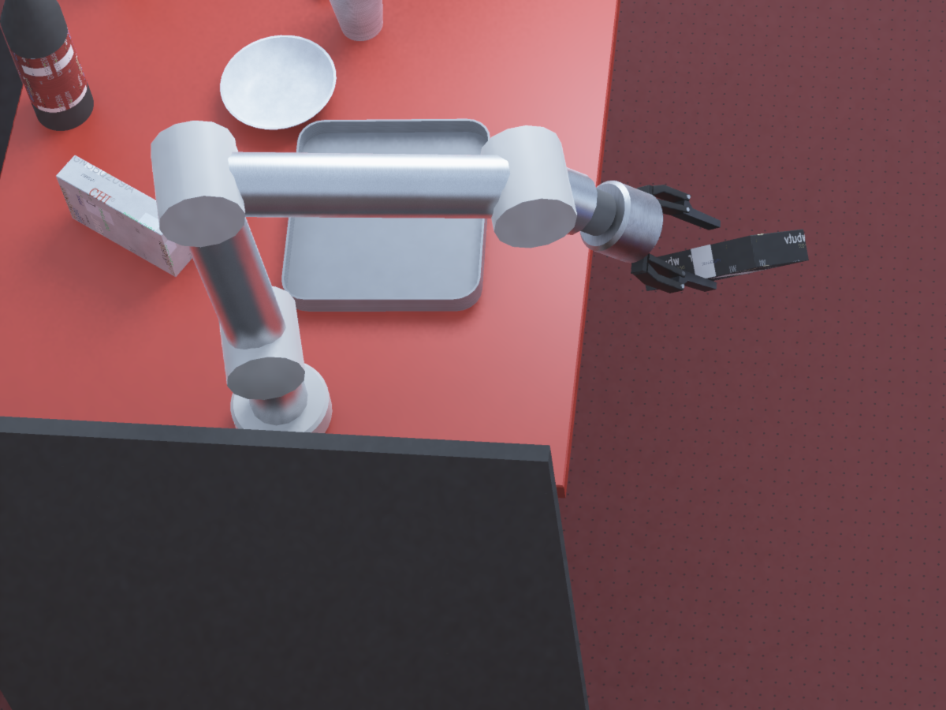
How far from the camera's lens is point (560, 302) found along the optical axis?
10.650 feet

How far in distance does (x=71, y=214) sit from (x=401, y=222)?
41.6 centimetres

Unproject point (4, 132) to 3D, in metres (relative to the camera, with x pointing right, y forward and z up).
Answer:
(-0.760, 4.388, 0.360)

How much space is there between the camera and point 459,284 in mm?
3270

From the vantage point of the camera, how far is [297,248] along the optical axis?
3.320 metres

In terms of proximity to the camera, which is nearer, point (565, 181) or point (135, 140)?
point (565, 181)

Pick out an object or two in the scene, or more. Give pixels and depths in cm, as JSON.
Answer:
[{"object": "bowl", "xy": [277, 82], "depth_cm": 345.7}, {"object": "tray", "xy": [387, 246], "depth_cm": 330.9}]

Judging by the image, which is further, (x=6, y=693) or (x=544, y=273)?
(x=6, y=693)

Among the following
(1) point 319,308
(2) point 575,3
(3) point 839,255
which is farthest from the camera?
(3) point 839,255

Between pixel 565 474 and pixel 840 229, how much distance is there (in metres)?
1.357

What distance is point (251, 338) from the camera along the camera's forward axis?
2990 mm

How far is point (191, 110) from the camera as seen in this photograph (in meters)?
3.451

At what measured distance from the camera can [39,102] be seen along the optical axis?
11.191 ft

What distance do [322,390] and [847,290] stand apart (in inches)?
53.63

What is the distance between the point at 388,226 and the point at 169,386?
13.21 inches

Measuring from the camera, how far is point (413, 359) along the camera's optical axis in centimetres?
322.4

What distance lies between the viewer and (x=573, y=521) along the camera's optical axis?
4120 millimetres

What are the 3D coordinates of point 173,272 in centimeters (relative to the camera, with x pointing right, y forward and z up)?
(-36.7, 331.2, 10.1)
